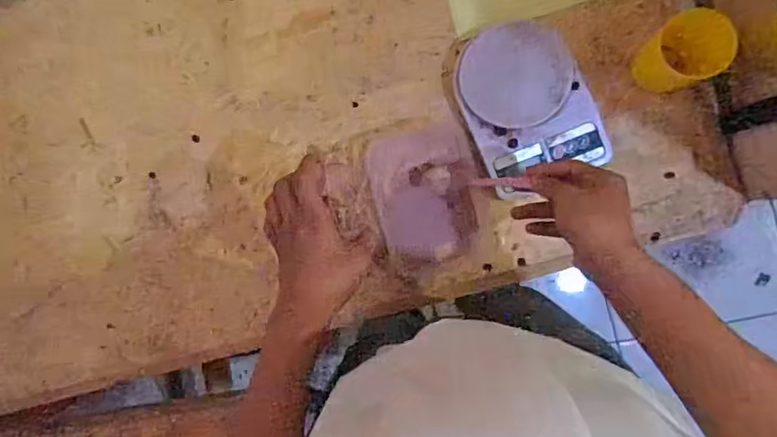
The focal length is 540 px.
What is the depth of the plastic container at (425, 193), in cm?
65.7
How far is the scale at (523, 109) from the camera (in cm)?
64.4
